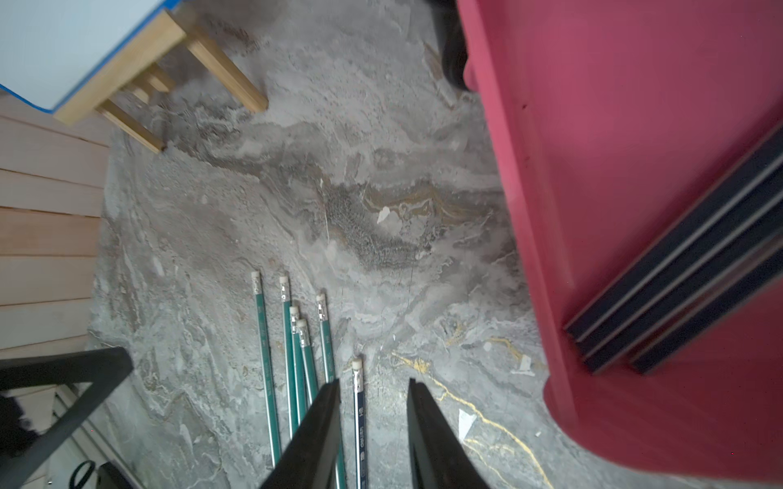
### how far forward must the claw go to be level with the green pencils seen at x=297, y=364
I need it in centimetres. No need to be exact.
Roughly 9 cm

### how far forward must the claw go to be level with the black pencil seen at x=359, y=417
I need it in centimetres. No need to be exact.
Roughly 6 cm

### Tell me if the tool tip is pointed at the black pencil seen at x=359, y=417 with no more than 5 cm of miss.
No

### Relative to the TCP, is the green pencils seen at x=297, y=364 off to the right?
No

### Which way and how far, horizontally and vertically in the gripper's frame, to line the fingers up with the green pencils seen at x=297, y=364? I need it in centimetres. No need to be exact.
6 cm left, 9 cm down

